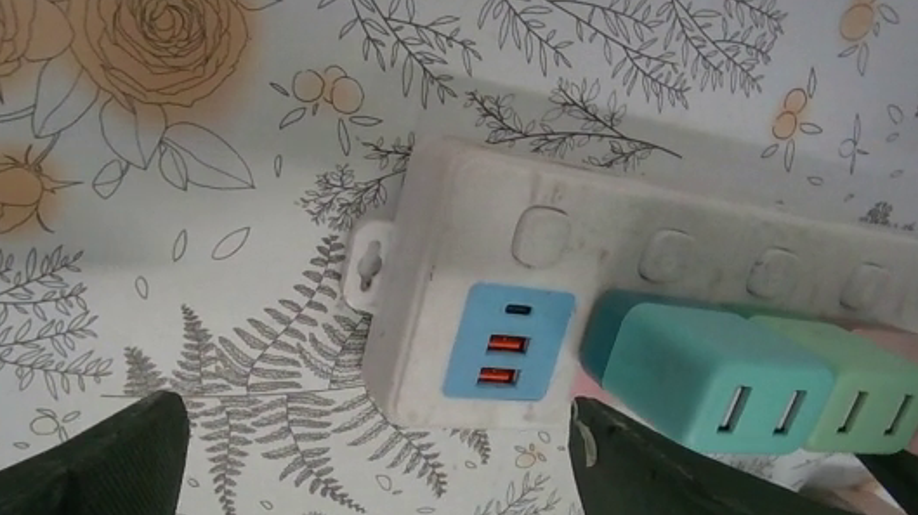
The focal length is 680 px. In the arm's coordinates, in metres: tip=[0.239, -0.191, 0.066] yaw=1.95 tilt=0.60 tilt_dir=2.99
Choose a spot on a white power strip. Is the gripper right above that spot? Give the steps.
White power strip: at (486, 215)
Spot straight below the gripper: (312, 320)
Error right in the image ≈ 0.038 m
Error up in the image ≈ 0.036 m
Image right, in the arm's axes = (cos(yaw), sin(yaw)) = (cos(1.95), sin(1.95)) = (-0.370, 0.929)
Image up, in the arm's axes = (-sin(yaw), cos(yaw)) = (-0.929, -0.370)
Move = error right × image right + error up × image up = 0.038 × (-0.370, 0.929) + 0.036 × (-0.929, -0.370) = (-0.048, 0.022) m
Goal = tip + move = (0.239, -0.191) + (-0.048, 0.022) = (0.191, -0.169) m
Length of the move = √((-0.048)² + 0.022²) = 0.053 m
Lined up (within 0.02 m)? 0.053 ≥ 0.02, so no
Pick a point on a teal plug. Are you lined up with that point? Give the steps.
Teal plug: at (714, 380)
Spot straight below the gripper: (312, 320)
Error right in the image ≈ 0.073 m
Error up in the image ≈ 0.004 m
Image right, in the arm's axes = (cos(yaw), sin(yaw)) = (cos(1.95), sin(1.95)) = (-0.370, 0.929)
Image up, in the arm's axes = (-sin(yaw), cos(yaw)) = (-0.929, -0.370)
Move = error right × image right + error up × image up = 0.073 × (-0.370, 0.929) + 0.004 × (-0.929, -0.370) = (-0.031, 0.066) m
Goal = tip + move = (0.239, -0.191) + (-0.031, 0.066) = (0.208, -0.125) m
Length of the move = √((-0.031)² + 0.066²) = 0.073 m
Lined up (within 0.02 m)? 0.073 ≥ 0.02, so no
